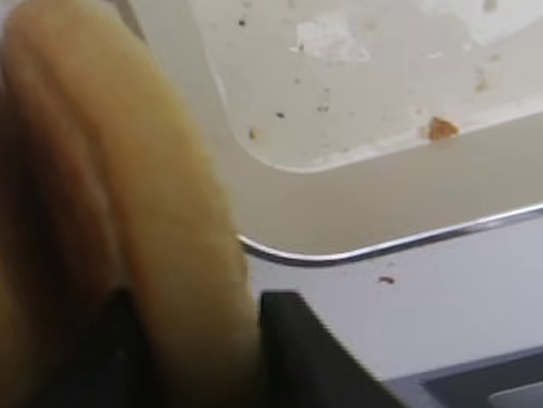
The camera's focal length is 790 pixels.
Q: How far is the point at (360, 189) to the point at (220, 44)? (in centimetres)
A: 4.6 centimetres.
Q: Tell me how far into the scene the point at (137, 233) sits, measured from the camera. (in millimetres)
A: 97 millimetres.
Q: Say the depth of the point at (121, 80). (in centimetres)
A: 10.1 centimetres.
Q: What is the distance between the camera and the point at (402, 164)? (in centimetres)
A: 18.6 centimetres.
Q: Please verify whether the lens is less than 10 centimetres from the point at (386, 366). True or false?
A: False.
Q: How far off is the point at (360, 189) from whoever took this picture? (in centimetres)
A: 18.3 centimetres.
